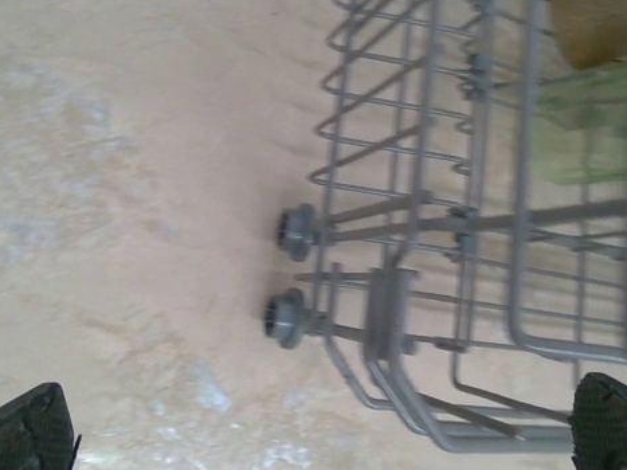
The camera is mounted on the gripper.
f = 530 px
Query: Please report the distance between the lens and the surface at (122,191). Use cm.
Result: 30.2
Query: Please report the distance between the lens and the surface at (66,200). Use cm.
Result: 29.0
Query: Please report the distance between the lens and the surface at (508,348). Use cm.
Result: 39.4
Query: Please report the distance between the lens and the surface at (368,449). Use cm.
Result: 34.6
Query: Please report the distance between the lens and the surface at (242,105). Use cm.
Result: 33.4
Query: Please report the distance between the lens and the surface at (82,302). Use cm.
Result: 28.9
